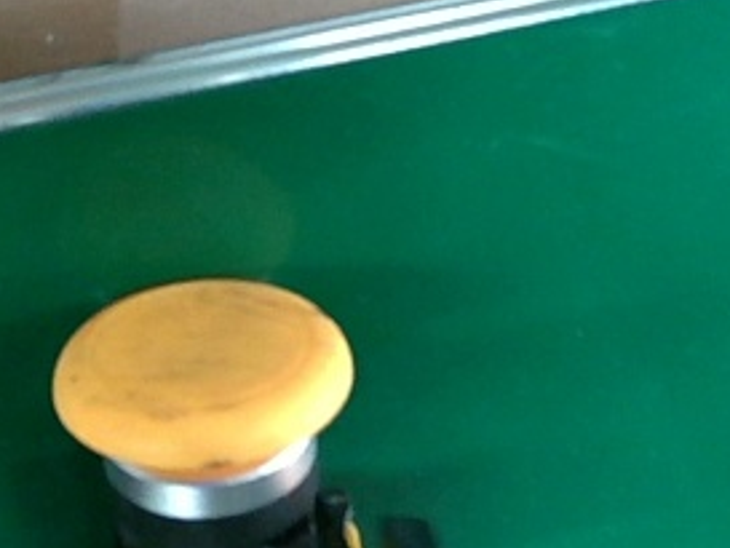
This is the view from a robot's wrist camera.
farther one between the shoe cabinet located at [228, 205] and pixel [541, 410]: Not in this picture.
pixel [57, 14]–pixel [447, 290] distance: 97 mm.
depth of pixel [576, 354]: 169 mm.
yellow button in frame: Yep.
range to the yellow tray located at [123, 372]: No yellow tray in view.
